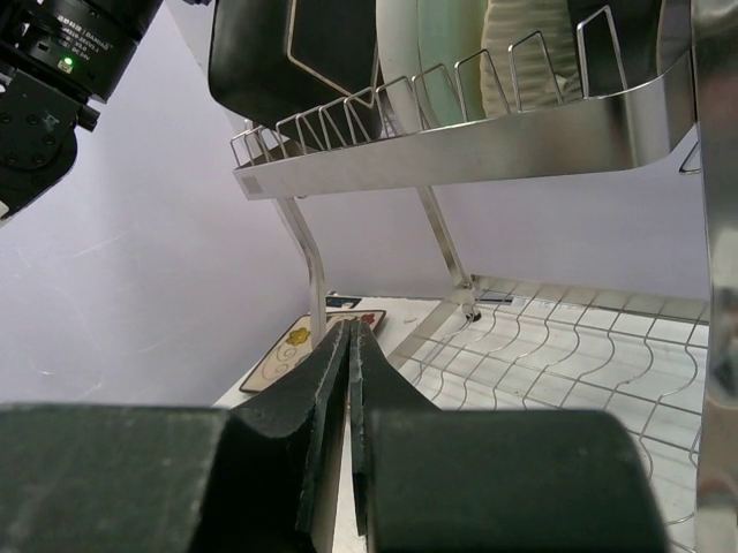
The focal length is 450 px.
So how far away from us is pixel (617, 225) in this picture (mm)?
557

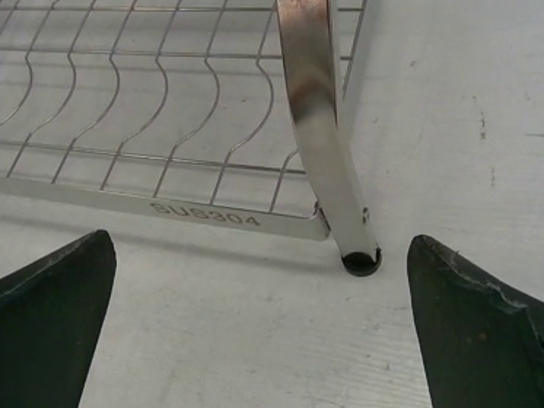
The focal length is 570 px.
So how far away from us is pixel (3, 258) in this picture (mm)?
418

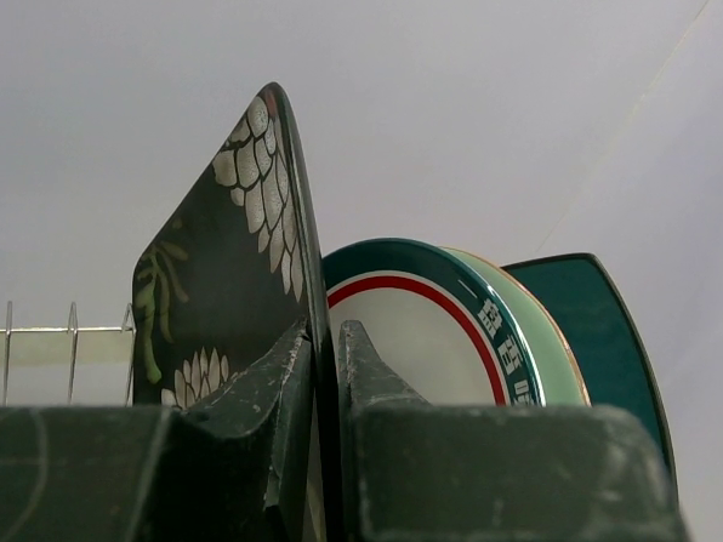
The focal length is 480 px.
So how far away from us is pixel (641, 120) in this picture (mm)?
642

